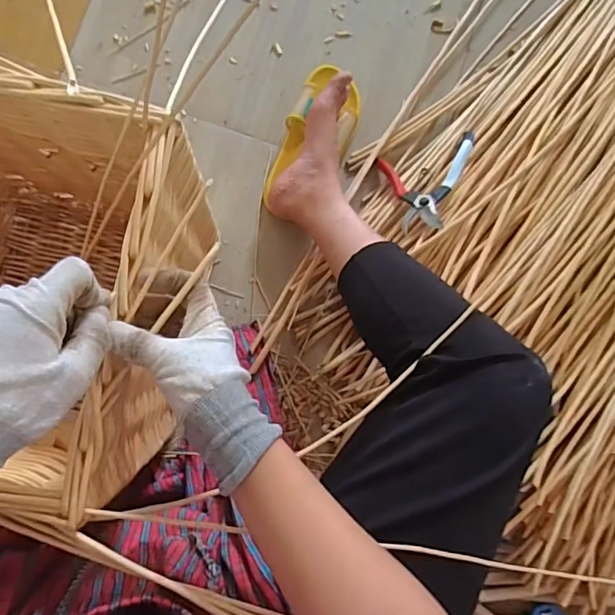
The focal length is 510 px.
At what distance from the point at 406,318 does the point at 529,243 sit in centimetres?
25.5

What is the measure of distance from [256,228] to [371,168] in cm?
21.1

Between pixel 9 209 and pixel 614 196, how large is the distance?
825 millimetres

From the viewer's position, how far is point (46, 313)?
303mm

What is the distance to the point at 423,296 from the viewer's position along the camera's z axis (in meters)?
0.538

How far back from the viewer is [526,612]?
77.1 centimetres

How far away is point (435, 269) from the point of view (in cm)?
69.9

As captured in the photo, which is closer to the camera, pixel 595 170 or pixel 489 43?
pixel 595 170

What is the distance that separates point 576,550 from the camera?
679 millimetres

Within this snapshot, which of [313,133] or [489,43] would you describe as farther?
[489,43]

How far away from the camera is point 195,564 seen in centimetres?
45.8

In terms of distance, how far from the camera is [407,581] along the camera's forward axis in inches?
12.75

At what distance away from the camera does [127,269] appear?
0.397 metres

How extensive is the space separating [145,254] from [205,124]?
457 millimetres

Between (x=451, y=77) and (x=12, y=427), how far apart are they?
2.650 ft

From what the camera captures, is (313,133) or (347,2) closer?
(313,133)

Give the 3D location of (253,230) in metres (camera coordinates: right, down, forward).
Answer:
(-0.083, -0.118, 0.786)

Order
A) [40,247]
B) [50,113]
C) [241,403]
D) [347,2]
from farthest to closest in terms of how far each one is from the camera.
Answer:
[347,2] → [40,247] → [50,113] → [241,403]

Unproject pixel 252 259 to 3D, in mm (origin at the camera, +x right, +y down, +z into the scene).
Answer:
(-84, -74, 782)

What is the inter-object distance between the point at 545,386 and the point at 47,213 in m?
0.687

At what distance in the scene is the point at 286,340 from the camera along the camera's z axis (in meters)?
0.765

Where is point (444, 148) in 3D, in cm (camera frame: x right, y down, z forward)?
(20.9, -24.2, 77.8)

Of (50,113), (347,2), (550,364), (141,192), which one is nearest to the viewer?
(141,192)
